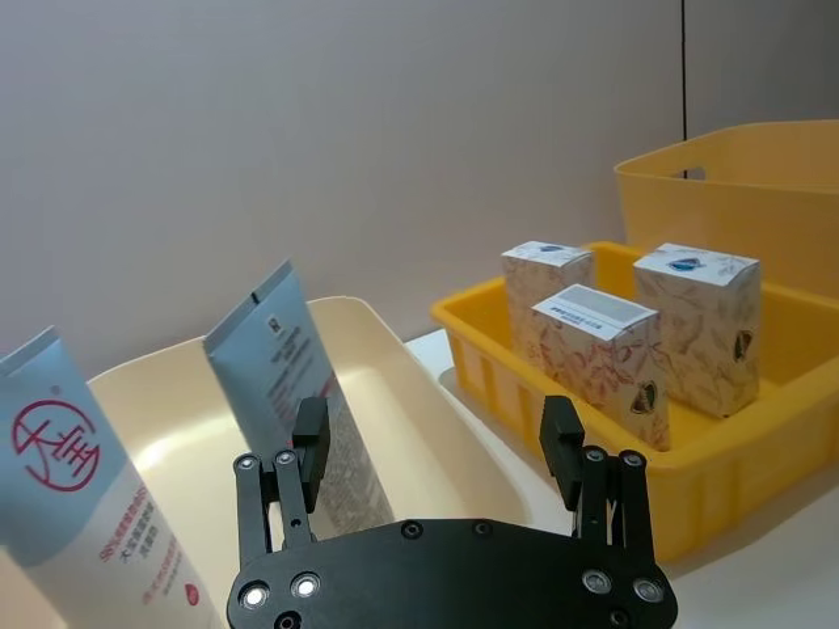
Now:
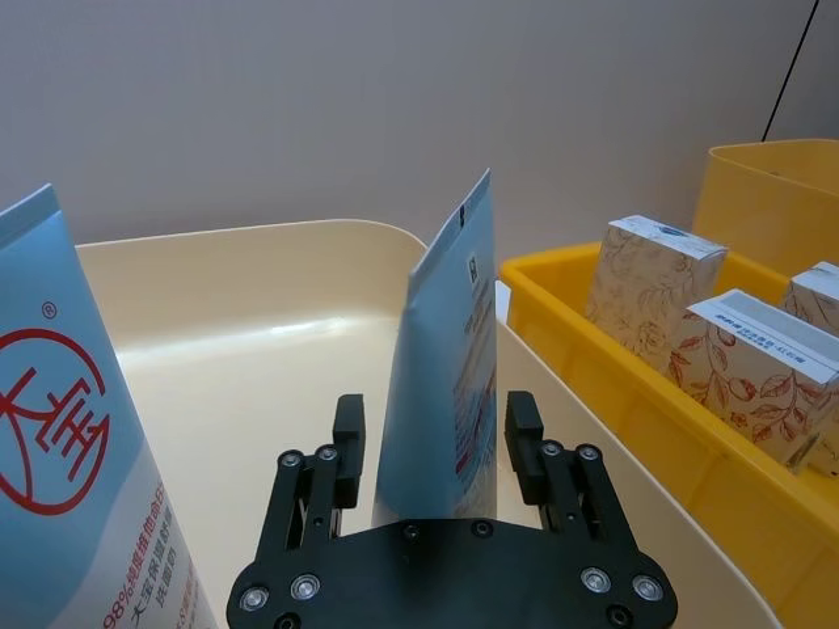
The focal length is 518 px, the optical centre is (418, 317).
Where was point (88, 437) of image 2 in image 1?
[85, 456]
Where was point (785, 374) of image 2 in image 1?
[591, 340]
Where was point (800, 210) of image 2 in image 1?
[686, 200]
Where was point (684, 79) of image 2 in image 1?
[581, 116]
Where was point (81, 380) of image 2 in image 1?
[79, 426]
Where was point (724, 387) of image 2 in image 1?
[571, 361]
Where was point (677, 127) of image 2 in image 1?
[591, 154]
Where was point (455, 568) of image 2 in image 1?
on the gripper
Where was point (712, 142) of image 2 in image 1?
[632, 156]
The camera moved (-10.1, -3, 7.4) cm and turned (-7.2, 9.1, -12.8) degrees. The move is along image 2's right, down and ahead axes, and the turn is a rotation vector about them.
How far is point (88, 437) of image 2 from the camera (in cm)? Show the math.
In image 1: (85, 456)
Lens distortion: small
Corrected for the turn = (85, 456) rotated by (7.2, -9.1, 12.8) degrees = (-56, 307)
Shift in x = -56 − 88 = -144 px
Pixels from centre = -56 − 418 = -474 px
Depth = (focal length × move right − pixels from centre × move ahead) ÷ shift = (518 × (-10.1) − (-474) × 7.4) ÷ (-144) = (-5231.8 − (-3507.6)) ÷ (-144) = -1724.2 ÷ (-144) = 12.0 cm
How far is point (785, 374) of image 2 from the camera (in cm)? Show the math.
In image 1: (591, 340)
Lens distortion: small
Corrected for the turn = (591, 340) rotated by (7.2, -9.1, 12.8) degrees = (502, 303)
Shift in x = 502 − 785 = -283 px
Pixels from centre = 502 − 418 = 84 px
Depth = (focal length × move right − pixels from centre × move ahead) ÷ shift = (518 × (-10.1) − 84 × 7.4) ÷ (-283) = (-5231.8 − 621.6) ÷ (-283) = -5853.4 ÷ (-283) = 20.7 cm
